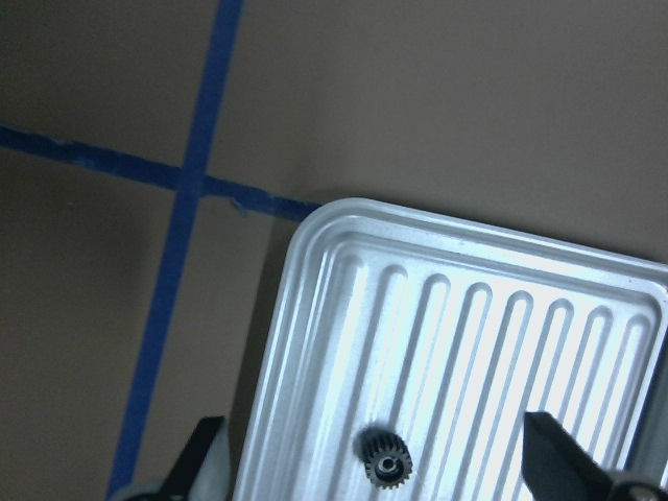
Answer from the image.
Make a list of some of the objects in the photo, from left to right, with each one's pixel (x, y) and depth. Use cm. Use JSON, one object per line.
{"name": "black gear", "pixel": [387, 460], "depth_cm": 22.6}
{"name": "white ribbed plastic tray", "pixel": [439, 332], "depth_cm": 22.4}

